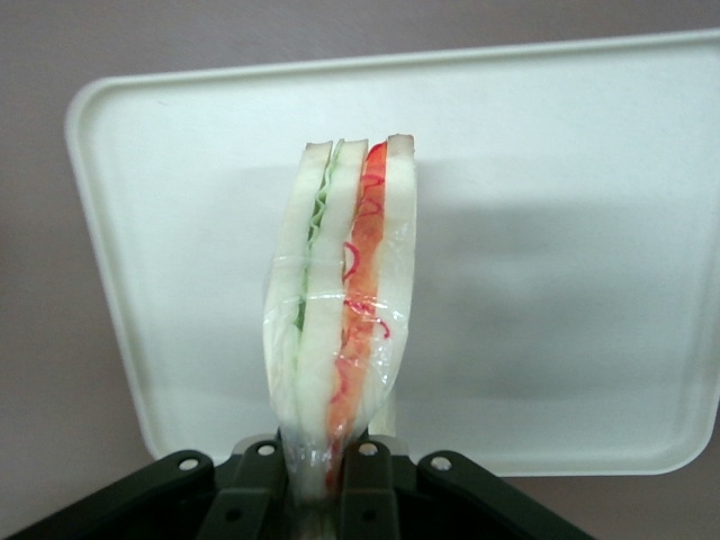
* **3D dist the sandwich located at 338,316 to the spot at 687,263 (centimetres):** 23.6
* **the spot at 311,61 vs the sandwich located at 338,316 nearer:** sandwich located at 338,316
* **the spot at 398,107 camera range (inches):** 9.4
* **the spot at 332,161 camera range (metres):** 0.173
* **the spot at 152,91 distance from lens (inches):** 9.6
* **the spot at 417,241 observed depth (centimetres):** 26.1
